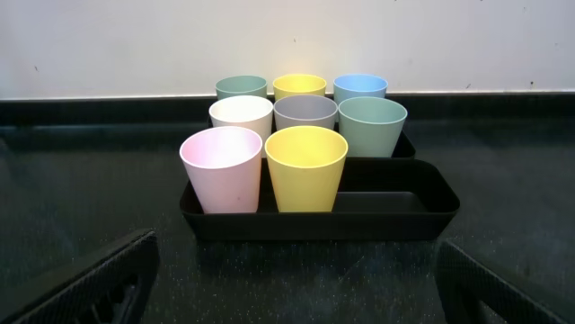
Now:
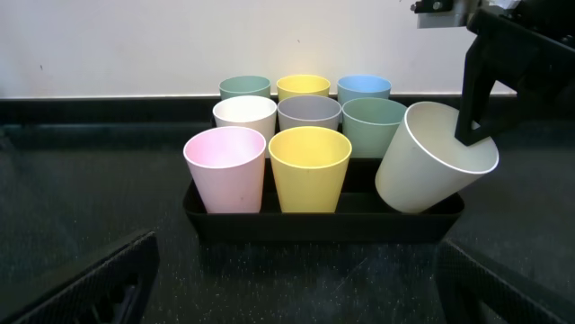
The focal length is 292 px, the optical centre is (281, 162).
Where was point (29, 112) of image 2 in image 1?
[24, 113]
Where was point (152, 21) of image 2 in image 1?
[147, 21]
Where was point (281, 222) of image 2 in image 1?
[278, 222]
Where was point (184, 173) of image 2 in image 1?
[181, 173]
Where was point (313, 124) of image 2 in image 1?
[309, 124]
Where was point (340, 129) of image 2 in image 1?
[336, 128]
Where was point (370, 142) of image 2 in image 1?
[366, 141]
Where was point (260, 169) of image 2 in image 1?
[257, 169]
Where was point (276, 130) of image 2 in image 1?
[272, 130]
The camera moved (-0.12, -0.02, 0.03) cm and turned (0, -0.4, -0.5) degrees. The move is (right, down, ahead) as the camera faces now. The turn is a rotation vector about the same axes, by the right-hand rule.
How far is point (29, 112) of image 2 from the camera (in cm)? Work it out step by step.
Match in image 1: (24, 113)
Lens distortion: small
Without the rotation = (24, 113) rotated by (0, 0.4, 0.5) degrees = (28, 111)
Disparity in x = 28 - 29 = -1 px, too small to triangulate
Depth ≈ 49.5 cm
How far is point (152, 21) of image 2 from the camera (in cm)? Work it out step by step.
Match in image 1: (147, 21)
Lens distortion: small
Without the rotation = (147, 21) rotated by (0, 0.4, 0.5) degrees = (151, 20)
Disparity in x = 151 - 152 = -1 px, too small to triangulate
Depth ≈ 42.7 cm
